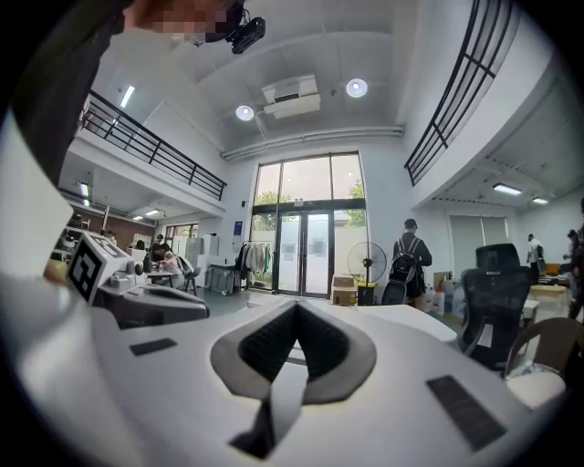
How far would I have to move to get from point (324, 142) to point (322, 183) in a straight line?
A: 1.4 meters B: 0.5 meters C: 0.9 meters
Answer: A
How far from point (369, 190) is point (283, 138)?
A: 5.1 meters B: 3.1 meters
Answer: B
Guess how far point (324, 142) is from the lens.
A: 8.8 meters B: 4.1 meters C: 1.9 meters D: 19.3 meters
Answer: B
Point (369, 190) — depth?
A: 6.4 meters B: 3.5 meters
Answer: B
Estimate how far from the lens point (211, 182) is.
A: 2.2 meters B: 16.0 meters C: 4.3 meters D: 8.2 meters
Answer: C
Has point (338, 140) got more than 2 meters of space between it and the camera?
A: No B: Yes
Answer: B
